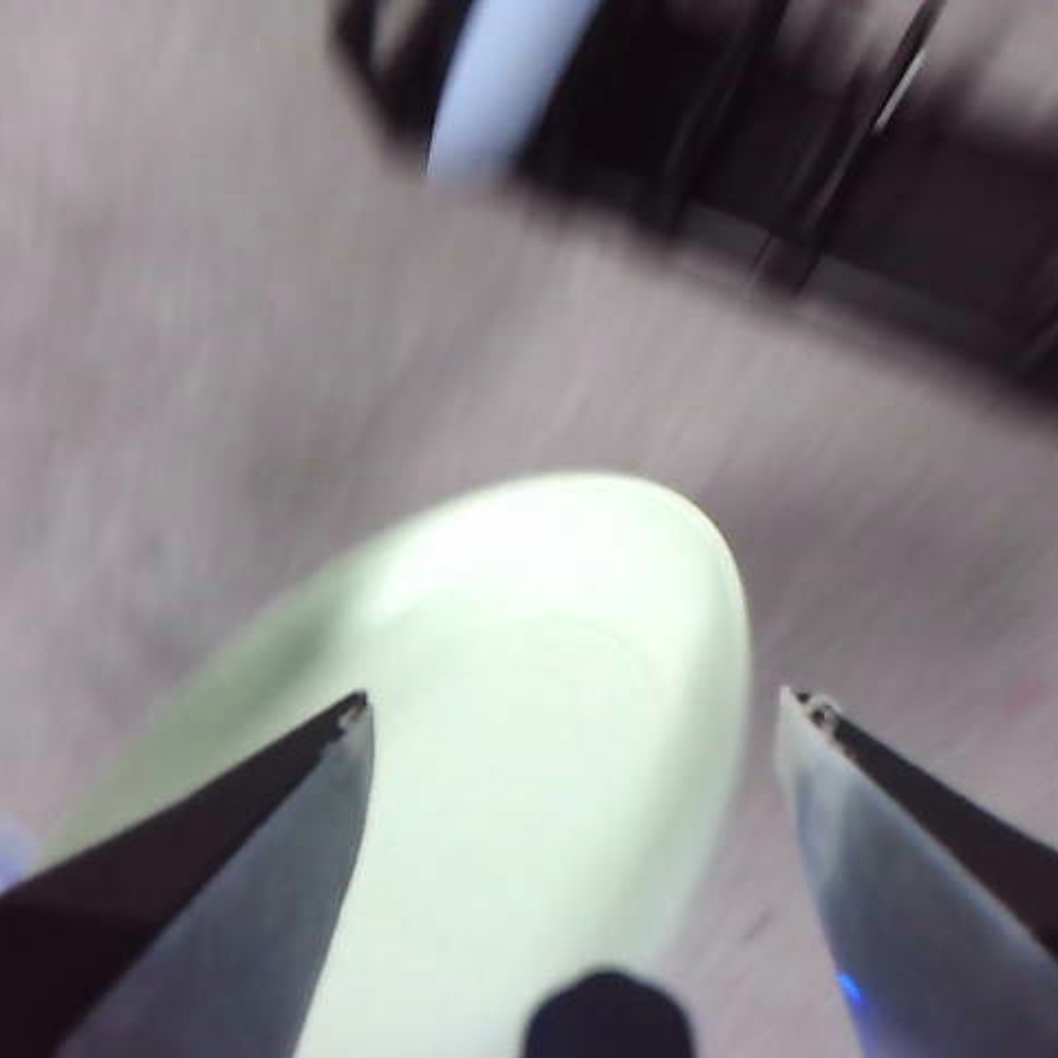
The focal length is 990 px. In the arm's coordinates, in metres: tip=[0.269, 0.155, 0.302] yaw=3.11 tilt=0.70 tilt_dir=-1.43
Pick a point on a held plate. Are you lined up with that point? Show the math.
Held plate: at (536, 730)
Where the gripper would land, going straight down: (694, 823)
Gap right in the image ≈ -0.039 m
Gap up in the image ≈ 0.022 m
Image right, in the arm's axes = (cos(yaw), sin(yaw)) = (cos(3.11), sin(3.11)) = (-1.000, 0.032)
Image up, in the arm's axes = (-sin(yaw), cos(yaw)) = (-0.032, -1.000)
Move = gap right * image right + gap up * image up = -0.039 * (-1.000, 0.032) + 0.022 * (-0.032, -1.000) = (0.038, -0.023) m
Goal = tip + move = (0.269, 0.155) + (0.038, -0.023) = (0.307, 0.132) m
Length of the move = sqrt(0.038^2 + (-0.023)^2) = 0.044 m
Lined up (within 0.02 m)? 0.044 >= 0.02, so no
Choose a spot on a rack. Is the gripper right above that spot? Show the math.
Rack: at (929, 199)
Where the gripper would land, going straight down: (694, 823)
Gap right in the image ≈ 0.107 m
Gap up in the image ≈ 0.258 m
Image right, in the arm's axes = (cos(yaw), sin(yaw)) = (cos(3.11), sin(3.11)) = (-1.000, 0.032)
Image up, in the arm's axes = (-sin(yaw), cos(yaw)) = (-0.032, -1.000)
Move = gap right * image right + gap up * image up = 0.107 * (-1.000, 0.032) + 0.258 * (-0.032, -1.000) = (-0.115, -0.255) m
Goal = tip + move = (0.269, 0.155) + (-0.115, -0.255) = (0.154, -0.100) m
Length of the move = sqrt((-0.115)^2 + (-0.255)^2) = 0.280 m
Lined up (within 0.02 m)? 0.280 >= 0.02, so no
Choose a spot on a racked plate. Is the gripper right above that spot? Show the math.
Racked plate: at (499, 89)
Where the gripper would land, going straight down: (694, 823)
Gap right in the image ≈ -0.053 m
Gap up in the image ≈ 0.230 m
Image right, in the arm's axes = (cos(yaw), sin(yaw)) = (cos(3.11), sin(3.11)) = (-1.000, 0.032)
Image up, in the arm's axes = (-sin(yaw), cos(yaw)) = (-0.032, -1.000)
Move = gap right * image right + gap up * image up = -0.053 * (-1.000, 0.032) + 0.230 * (-0.032, -1.000) = (0.046, -0.232) m
Goal = tip + move = (0.269, 0.155) + (0.046, -0.232) = (0.315, -0.077) m
Length of the move = sqrt(0.046^2 + (-0.232)^2) = 0.237 m
Lined up (within 0.02 m)? 0.237 >= 0.02, so no
